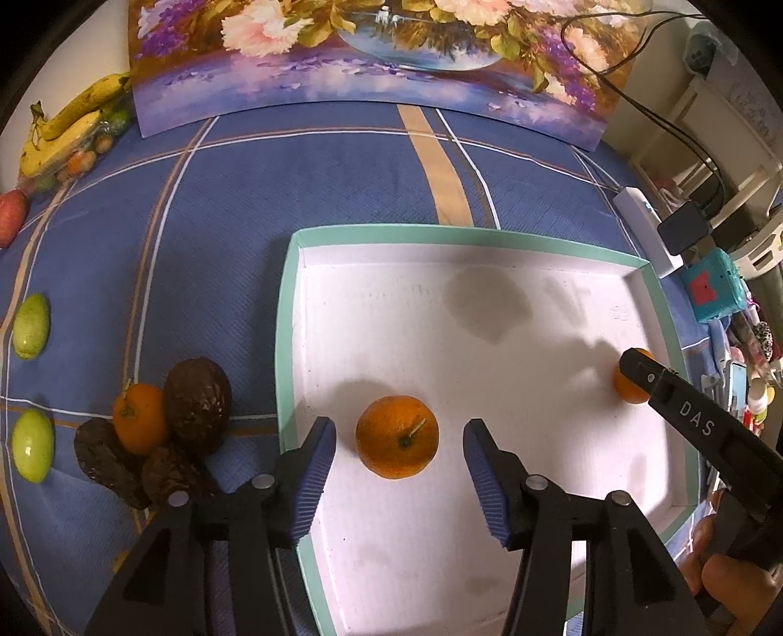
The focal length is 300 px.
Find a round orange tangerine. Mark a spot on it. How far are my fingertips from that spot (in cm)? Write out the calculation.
Where the fingertips would meet: pixel (395, 421), depth ≈ 13.1 cm
Round orange tangerine: pixel (395, 429), depth ≈ 11.4 cm
Ahead = object depth - fingertip depth = 11.4 - 13.1 = -1.7 cm
Right of the fingertips ≈ 0.0 cm
Down from the fingertips ≈ -0.1 cm
Distance = √(ahead² + right² + down²) = √((-1.7)² + 0.0² + (-0.1)²) = 1.7 cm
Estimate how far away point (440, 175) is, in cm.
19.9
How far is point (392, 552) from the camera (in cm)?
12.0
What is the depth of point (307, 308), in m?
0.152
